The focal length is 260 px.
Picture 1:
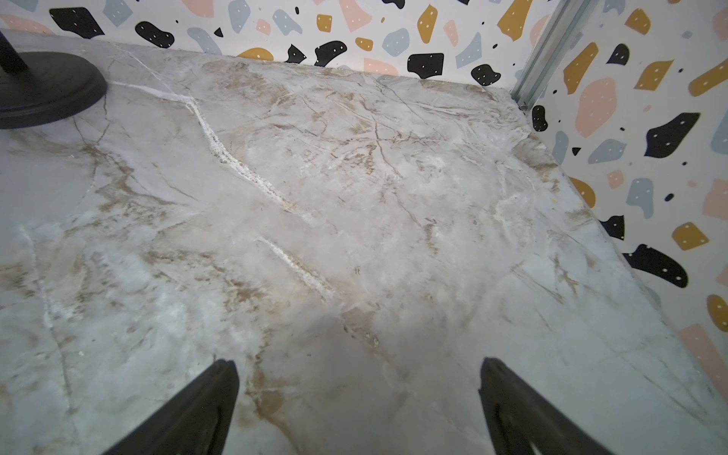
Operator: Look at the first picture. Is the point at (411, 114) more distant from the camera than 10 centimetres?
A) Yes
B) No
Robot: A)
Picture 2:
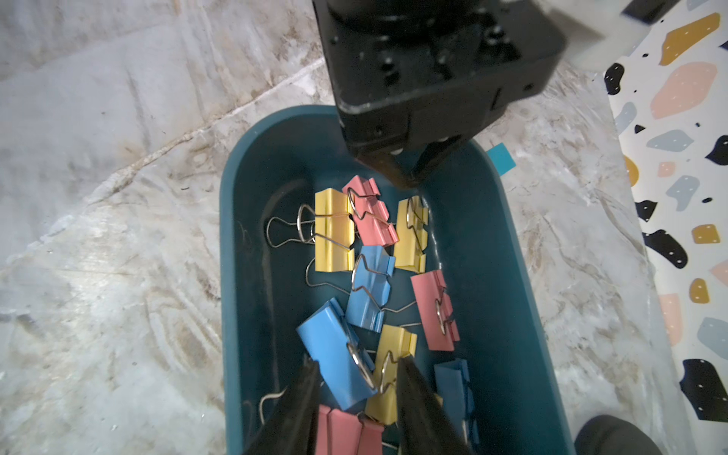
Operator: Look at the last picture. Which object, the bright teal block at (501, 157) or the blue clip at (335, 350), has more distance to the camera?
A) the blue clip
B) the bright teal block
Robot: B)
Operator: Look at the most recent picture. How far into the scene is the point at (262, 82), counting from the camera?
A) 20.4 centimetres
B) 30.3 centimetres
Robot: A)
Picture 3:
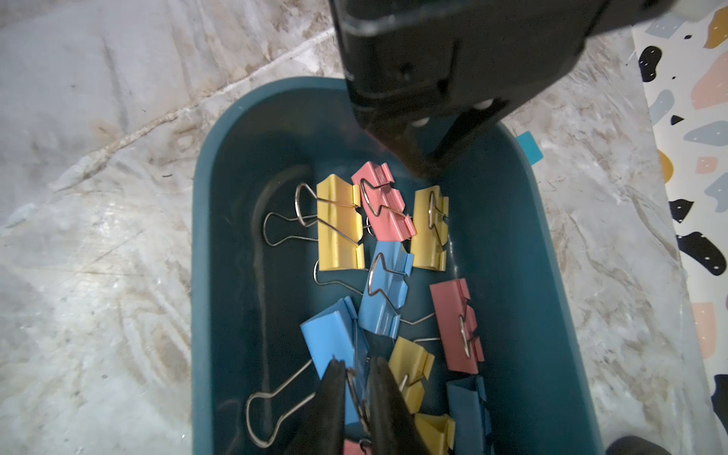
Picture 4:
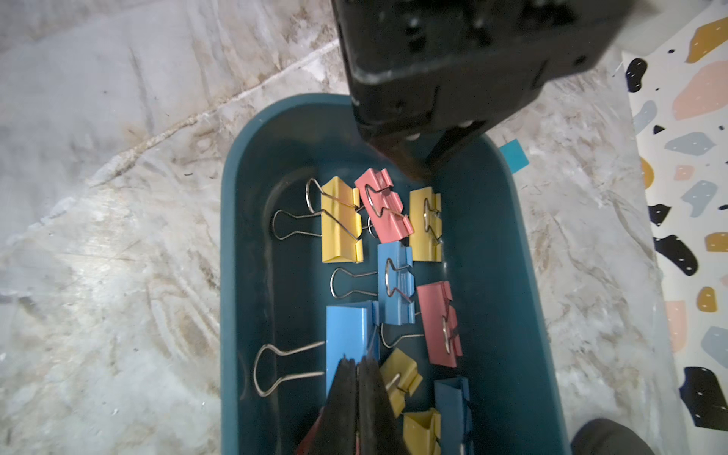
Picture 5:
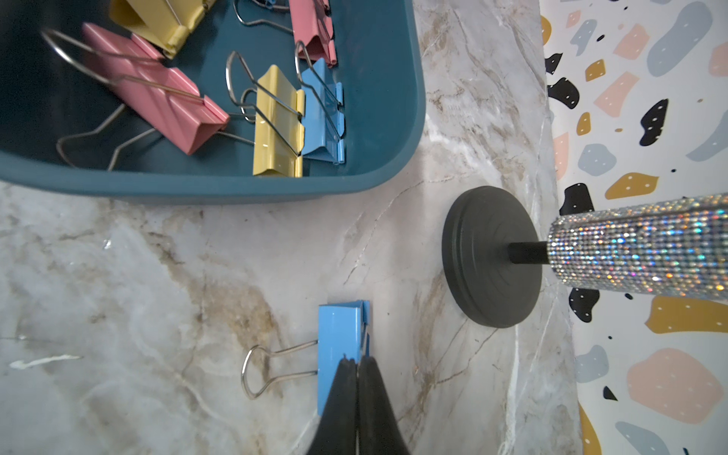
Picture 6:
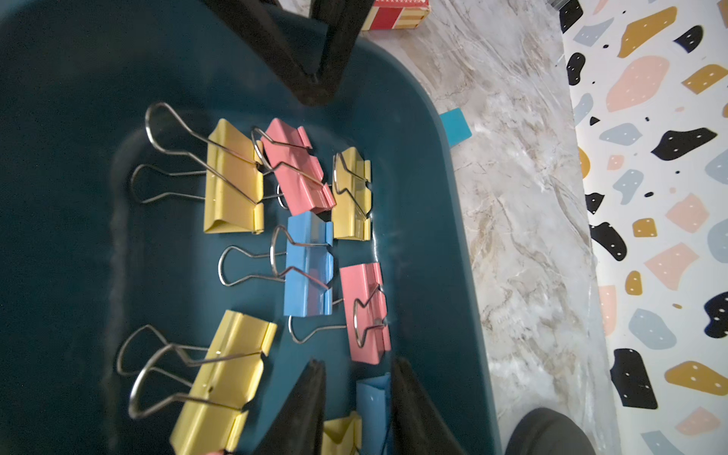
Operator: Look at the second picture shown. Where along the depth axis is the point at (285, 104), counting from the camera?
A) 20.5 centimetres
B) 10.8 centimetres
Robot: A)
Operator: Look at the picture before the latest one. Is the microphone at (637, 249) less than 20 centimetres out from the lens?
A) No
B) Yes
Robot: B)
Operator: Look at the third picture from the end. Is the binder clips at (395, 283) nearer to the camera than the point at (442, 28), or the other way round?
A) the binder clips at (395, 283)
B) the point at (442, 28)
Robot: B)
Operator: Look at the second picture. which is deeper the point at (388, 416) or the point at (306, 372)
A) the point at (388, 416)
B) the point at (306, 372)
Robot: A)
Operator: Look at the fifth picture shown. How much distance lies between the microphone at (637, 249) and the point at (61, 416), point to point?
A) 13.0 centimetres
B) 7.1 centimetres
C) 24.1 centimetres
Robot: C)
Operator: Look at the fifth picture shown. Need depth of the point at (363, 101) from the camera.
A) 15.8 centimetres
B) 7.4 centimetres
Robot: A)
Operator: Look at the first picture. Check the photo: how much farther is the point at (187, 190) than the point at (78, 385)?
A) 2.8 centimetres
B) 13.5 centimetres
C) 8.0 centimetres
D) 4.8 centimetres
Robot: C)
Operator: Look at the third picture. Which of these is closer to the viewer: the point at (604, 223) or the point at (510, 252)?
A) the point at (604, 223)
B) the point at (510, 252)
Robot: B)
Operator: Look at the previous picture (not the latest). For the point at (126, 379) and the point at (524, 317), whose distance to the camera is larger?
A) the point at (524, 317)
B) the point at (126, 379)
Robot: A)
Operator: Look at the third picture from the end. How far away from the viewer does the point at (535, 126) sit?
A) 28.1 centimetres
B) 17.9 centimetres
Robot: A)
